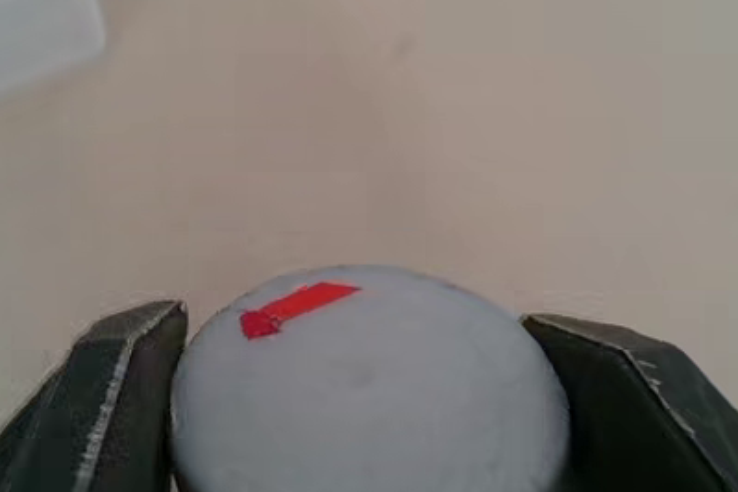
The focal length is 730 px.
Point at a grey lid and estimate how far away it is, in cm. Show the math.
Pixel: (370, 437)
Edge pixels: (172, 441), (566, 441)
Size in pixels = 566 − 172 = 394 px
Real size ≈ 4.3 cm
Depth = focal length × real size ÷ size in pixels = 730 × 4.3 ÷ 394 = 8.0 cm
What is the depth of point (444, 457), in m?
0.076
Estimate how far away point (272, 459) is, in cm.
7.6
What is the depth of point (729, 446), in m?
0.064
